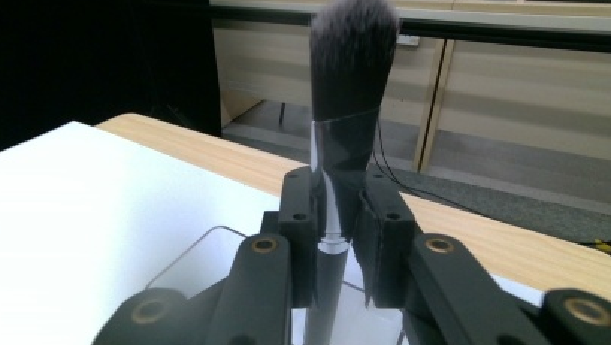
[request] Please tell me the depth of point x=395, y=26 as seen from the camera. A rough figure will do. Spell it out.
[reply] three inches
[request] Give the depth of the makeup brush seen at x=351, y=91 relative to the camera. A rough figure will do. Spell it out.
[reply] three inches
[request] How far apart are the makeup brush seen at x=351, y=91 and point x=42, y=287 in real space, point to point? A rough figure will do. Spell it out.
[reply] fourteen inches
